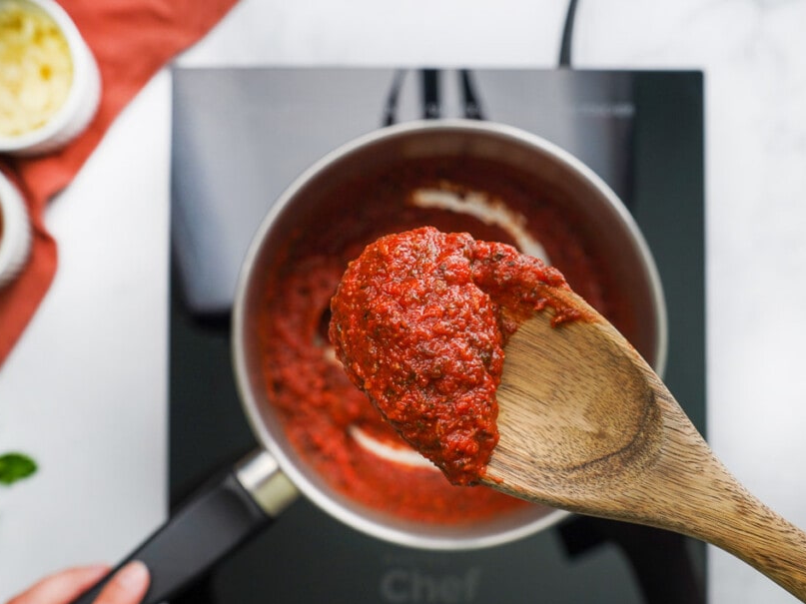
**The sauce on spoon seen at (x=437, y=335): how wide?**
8 centimetres

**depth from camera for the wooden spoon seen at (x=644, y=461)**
35 centimetres

